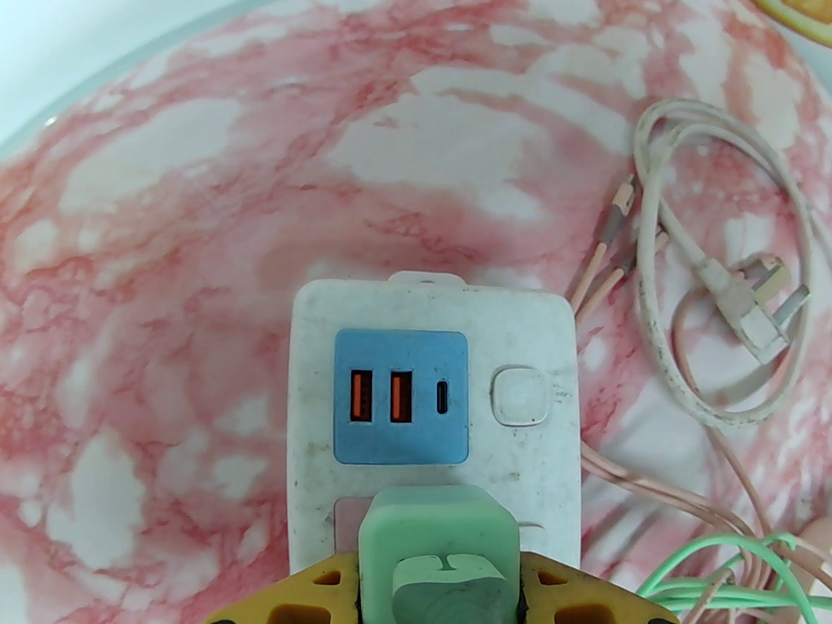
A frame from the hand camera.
If the image is revealed gradually from the bottom up, which of the white power strip at (525, 329) or the green plug at (438, 533) appears last?
=> the white power strip
Which of the white power strip at (525, 329) or the green plug at (438, 533) sits with a smaller gap to the image's lower border?
=> the green plug
